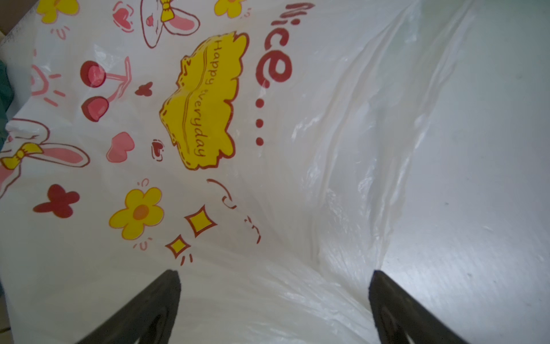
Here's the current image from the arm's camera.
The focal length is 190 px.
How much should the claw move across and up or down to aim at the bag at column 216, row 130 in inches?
2 left; 2 up

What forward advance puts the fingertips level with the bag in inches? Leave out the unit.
4

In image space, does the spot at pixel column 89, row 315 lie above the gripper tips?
no

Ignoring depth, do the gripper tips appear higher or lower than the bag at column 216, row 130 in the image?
lower

